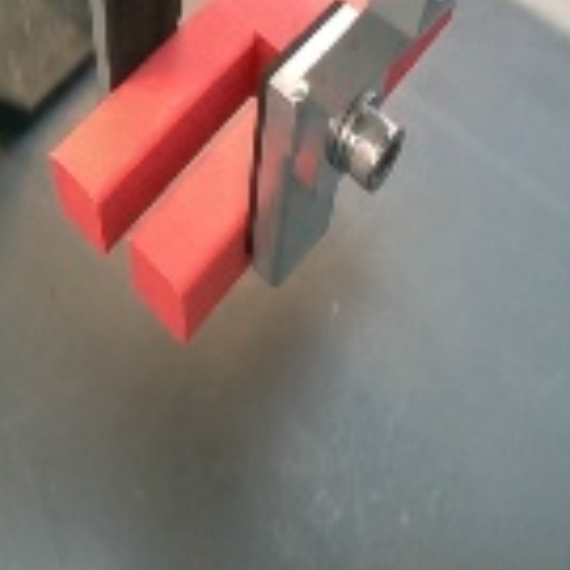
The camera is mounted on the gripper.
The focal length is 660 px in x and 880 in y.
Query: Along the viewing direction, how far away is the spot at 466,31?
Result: In camera coordinates, the spot at 466,31 has a depth of 27.6 cm.
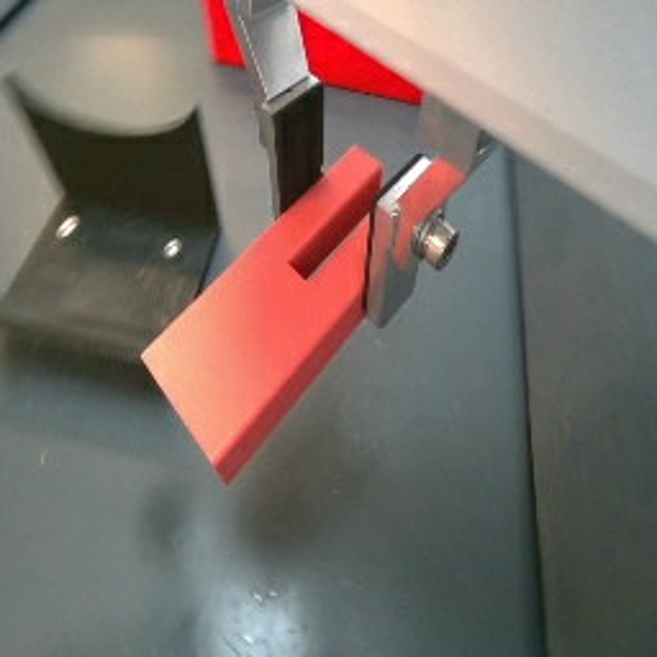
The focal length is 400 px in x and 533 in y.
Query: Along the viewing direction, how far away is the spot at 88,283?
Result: In camera coordinates, the spot at 88,283 has a depth of 25.7 cm.
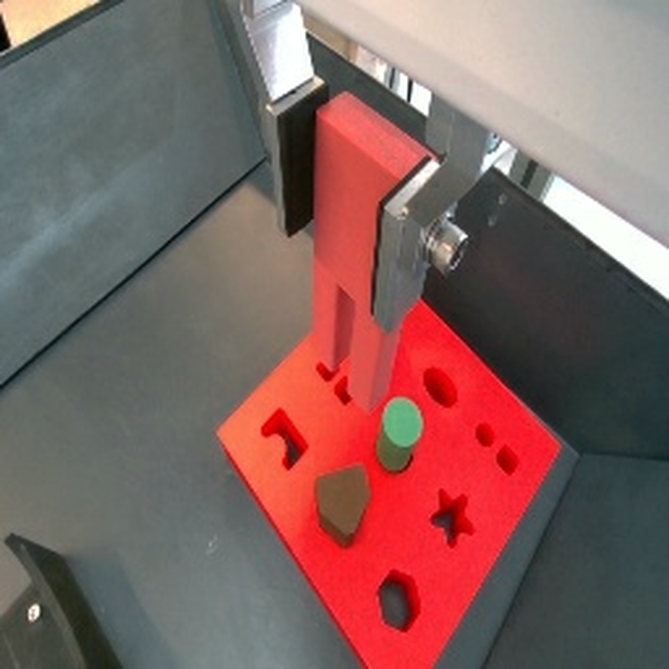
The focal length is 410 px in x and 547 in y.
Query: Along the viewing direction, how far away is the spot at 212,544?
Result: In camera coordinates, the spot at 212,544 has a depth of 38.8 cm.
